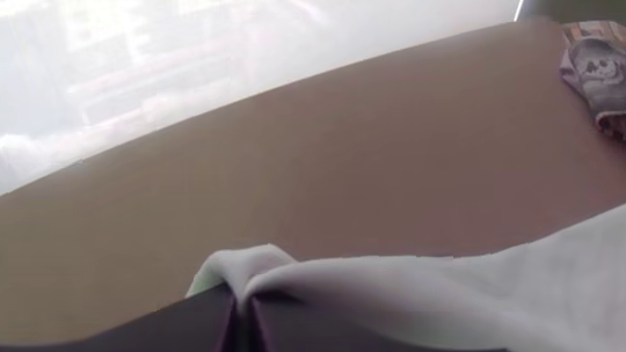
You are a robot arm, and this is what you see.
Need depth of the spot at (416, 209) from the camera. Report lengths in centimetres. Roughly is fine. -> 32
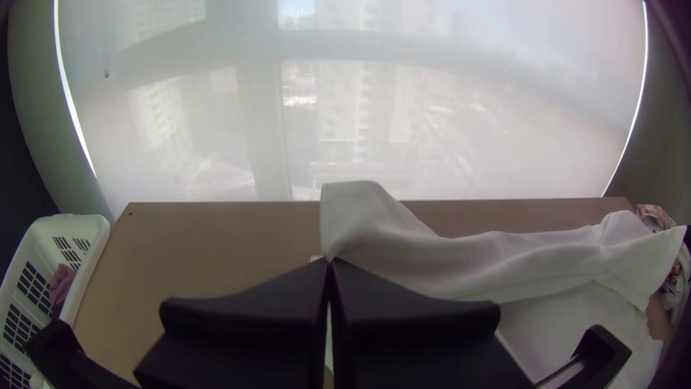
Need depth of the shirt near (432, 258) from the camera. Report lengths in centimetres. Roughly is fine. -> 19
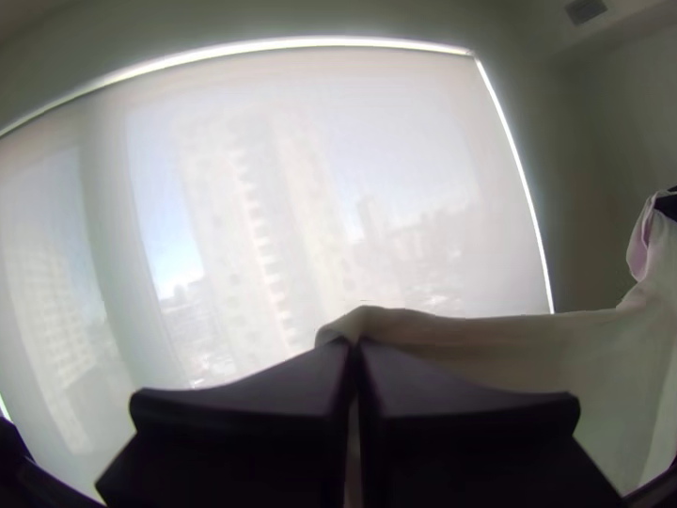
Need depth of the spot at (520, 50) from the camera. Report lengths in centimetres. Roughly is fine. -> 120
